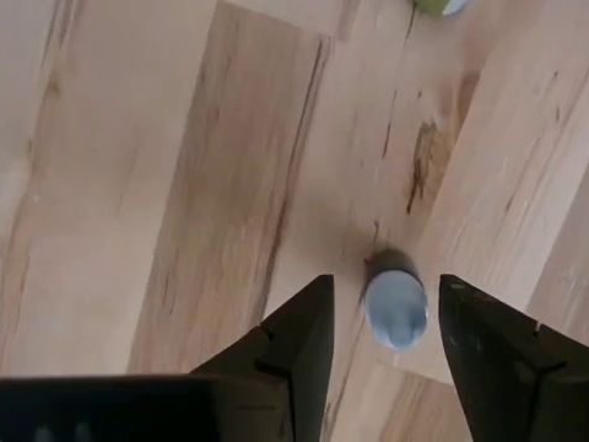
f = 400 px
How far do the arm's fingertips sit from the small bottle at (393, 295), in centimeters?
0.2
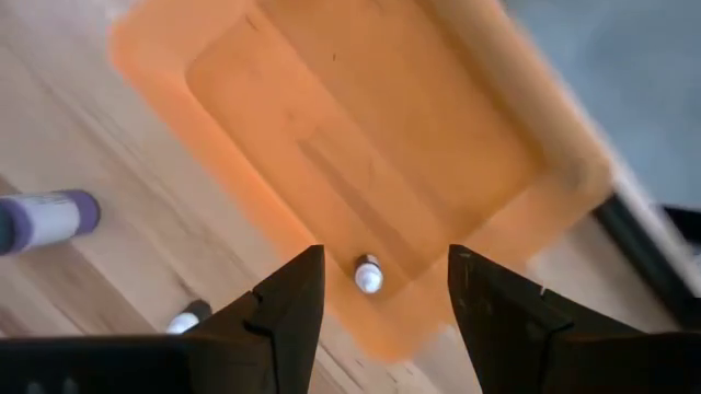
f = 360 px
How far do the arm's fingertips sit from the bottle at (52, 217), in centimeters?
23.0
